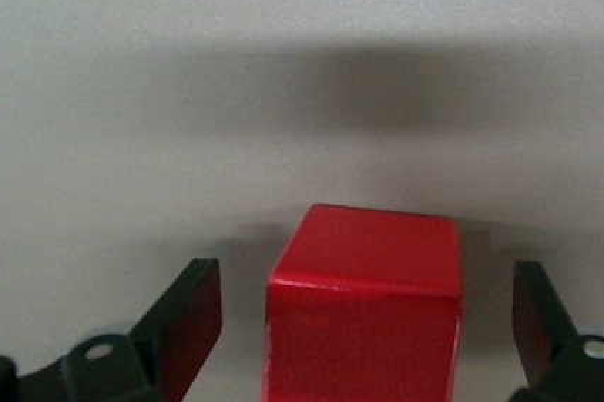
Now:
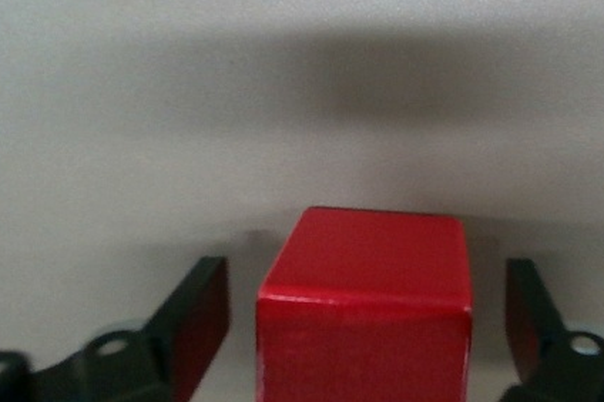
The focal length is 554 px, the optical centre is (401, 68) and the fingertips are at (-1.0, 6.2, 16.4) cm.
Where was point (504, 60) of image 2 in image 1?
[500, 75]
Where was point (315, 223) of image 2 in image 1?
[320, 218]
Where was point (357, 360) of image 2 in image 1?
[356, 342]
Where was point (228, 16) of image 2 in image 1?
[247, 24]
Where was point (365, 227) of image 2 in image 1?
[365, 224]
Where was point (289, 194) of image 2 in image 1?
[296, 192]
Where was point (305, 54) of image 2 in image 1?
[316, 63]
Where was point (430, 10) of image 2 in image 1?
[434, 26]
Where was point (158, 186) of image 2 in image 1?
[172, 180]
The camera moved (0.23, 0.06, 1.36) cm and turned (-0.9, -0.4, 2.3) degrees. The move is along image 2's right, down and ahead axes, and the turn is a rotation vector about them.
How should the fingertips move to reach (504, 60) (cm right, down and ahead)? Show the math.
Match in image 1: (500, 75)
Lens distortion: small
Without the rotation = (500, 75) rotated by (0.9, 0.4, -2.3) degrees = (504, 62)
Disparity in y = 62 - 60 = 2 px, too small to triangulate
Depth ≈ 16.2 cm
Right of the camera = (x - centre x) · depth / focal length = (504 - 401) · 16.2 / 554 = 3.0 cm
Down from the camera = (y - centre y) · depth / focal length = (60 - 68) · 16.2 / 554 = -0.2 cm
Offset = (right, down, depth) - fingertips = (3.0, -0.2, 16.2) - (-1.0, 6.2, 16.4) = (4.0, -6.4, -0.2) cm
Is that point where the fingertips would close? no
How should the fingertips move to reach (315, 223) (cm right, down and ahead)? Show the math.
Match in image 1: (320, 218)
Lens distortion: small
Without the rotation = (320, 218) rotated by (0.9, 0.4, -2.3) degrees = (330, 212)
Disparity in x = 330 - 315 = 15 px
Pixels from centre = 330 - 401 = -71 px
Depth = (focal length · move right - pixels from centre · move ahead) / disparity = (554 · 0.23 - (-71) · 1.36) / 15 = (127.42 - (-96.56)) / 15 = 223.98 / 15 = 14.9 cm
Right of the camera = (x - centre x) · depth / focal length = (315 - 401) · 14.9 / 554 = -2.3 cm
Down from the camera = (y - centre y) · depth / focal length = (223 - 68) · 14.9 / 554 = 4.2 cm
Offset = (right, down, depth) - fingertips = (-2.3, 4.2, 14.9) - (-1.0, 6.2, 16.4) = (-1.3, -2.0, -1.5) cm
Is that point where the fingertips would close? no
